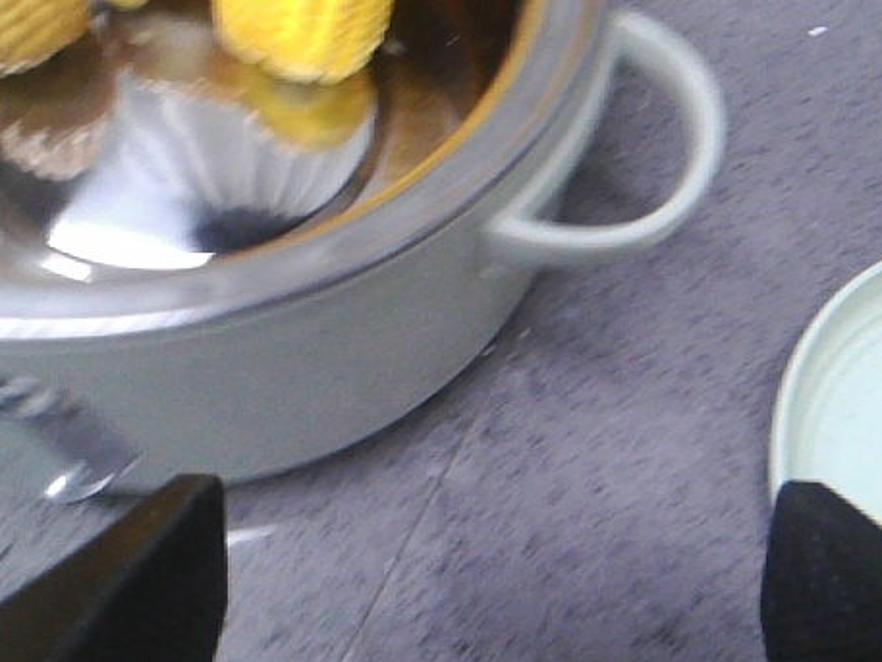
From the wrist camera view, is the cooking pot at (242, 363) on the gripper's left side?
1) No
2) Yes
2
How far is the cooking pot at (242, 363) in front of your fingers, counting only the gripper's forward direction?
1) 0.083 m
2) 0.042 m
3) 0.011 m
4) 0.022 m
1
